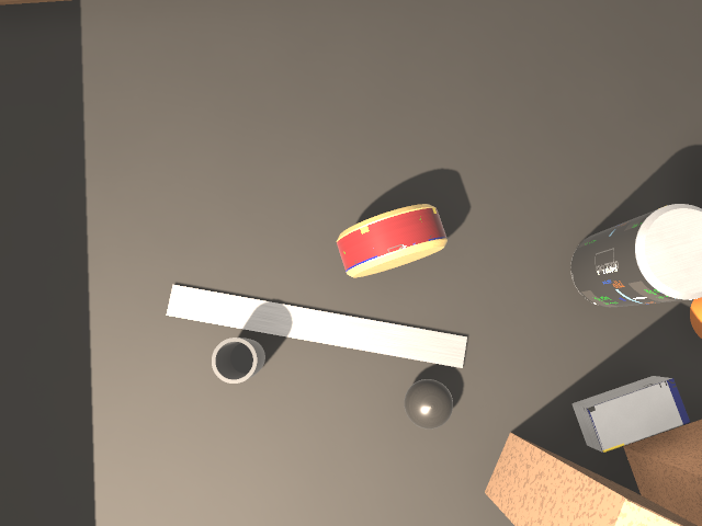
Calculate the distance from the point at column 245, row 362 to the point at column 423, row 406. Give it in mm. 153 mm
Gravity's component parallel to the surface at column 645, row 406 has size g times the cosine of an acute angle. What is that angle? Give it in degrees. 90 deg
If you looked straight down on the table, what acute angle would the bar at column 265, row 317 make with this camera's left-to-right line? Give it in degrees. 10 deg
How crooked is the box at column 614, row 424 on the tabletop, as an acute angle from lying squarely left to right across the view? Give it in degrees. 18 deg
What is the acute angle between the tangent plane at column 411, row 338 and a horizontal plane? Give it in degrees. 0 deg
